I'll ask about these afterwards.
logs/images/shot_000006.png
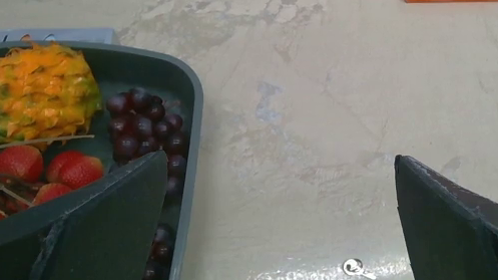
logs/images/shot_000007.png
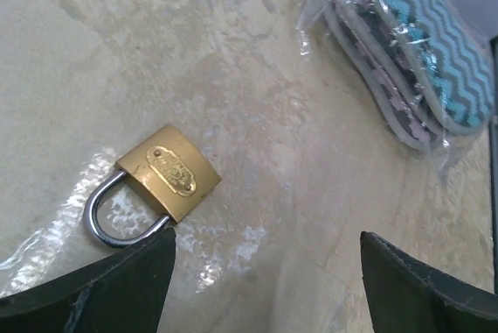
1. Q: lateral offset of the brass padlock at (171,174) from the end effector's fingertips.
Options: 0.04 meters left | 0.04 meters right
0.04 meters left
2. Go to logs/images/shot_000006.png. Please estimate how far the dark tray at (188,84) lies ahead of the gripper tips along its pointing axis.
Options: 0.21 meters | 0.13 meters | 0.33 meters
0.21 meters
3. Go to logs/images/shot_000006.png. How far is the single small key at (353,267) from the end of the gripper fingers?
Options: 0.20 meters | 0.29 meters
0.29 meters
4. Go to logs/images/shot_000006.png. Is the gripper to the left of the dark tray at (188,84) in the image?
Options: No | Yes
No
